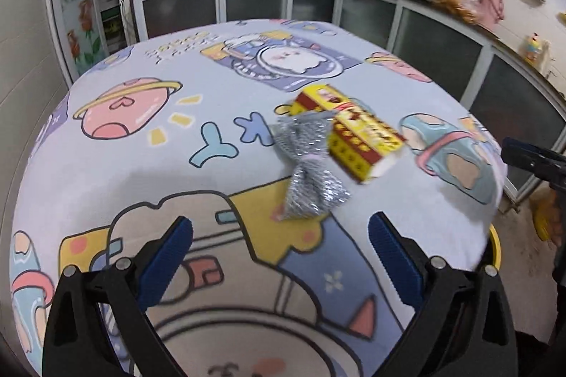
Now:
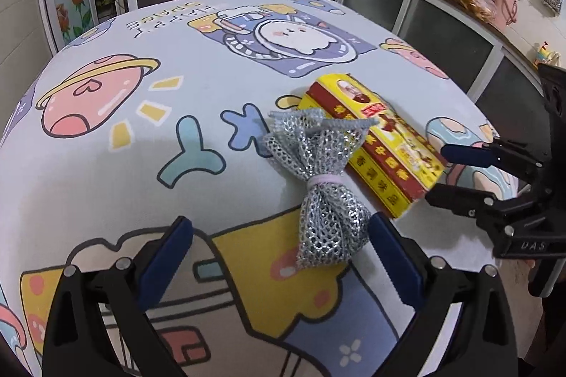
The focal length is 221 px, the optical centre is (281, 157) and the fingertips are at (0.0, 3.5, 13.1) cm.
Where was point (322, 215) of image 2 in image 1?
[304, 183]
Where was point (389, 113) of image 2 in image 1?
[356, 108]
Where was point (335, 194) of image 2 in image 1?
[314, 168]
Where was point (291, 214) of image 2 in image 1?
[286, 180]
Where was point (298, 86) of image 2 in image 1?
[291, 97]
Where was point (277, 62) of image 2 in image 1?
[275, 81]
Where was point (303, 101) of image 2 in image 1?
[294, 107]
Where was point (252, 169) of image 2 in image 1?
[258, 153]
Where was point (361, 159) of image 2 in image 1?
[335, 141]
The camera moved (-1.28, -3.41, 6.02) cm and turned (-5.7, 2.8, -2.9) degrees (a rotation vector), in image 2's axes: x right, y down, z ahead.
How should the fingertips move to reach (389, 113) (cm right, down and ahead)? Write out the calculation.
In image 1: (356, 108)
Lens distortion: too large to triangulate
Depth: about 15.3 cm
Right of the camera: about 8.4 cm
Down from the camera: about -3.3 cm
Offset = (right, down, depth) - fingertips = (8.4, -3.3, 15.3) - (0.0, 3.5, 13.1) = (8.4, -6.8, 2.2) cm
If I closed now, would that point be between the fingertips? no
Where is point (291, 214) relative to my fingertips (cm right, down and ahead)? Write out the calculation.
In image 1: (286, 180)
Lens distortion: small
With the camera's turn undone = (286, 180) rotated by (5.7, -2.8, 2.9) degrees = (275, 158)
Disparity in y = 158 - 214 = -56 px
Pixels from centre = 158 - 157 = 1 px
Depth = (focal length * move down - pixels from centre * move ahead) / disparity = (221 * (-3.41) - 1 * 6.02) / (-56) = (-753.61 - 6.02) / (-56) = -759.63 / (-56) = 13.6 cm
Right of the camera = (x - centre x) * depth / focal length = (291 - 281) * 13.6 / 221 = 0.6 cm
Down from the camera = (y - centre y) * depth / focal length = (214 - 157) * 13.6 / 221 = 3.5 cm
Offset = (right, down, depth) - fingertips = (0.6, 3.5, 13.6) - (0.0, 3.5, 13.1) = (0.6, 0.0, 0.5) cm
If I closed now, would that point be between the fingertips? yes
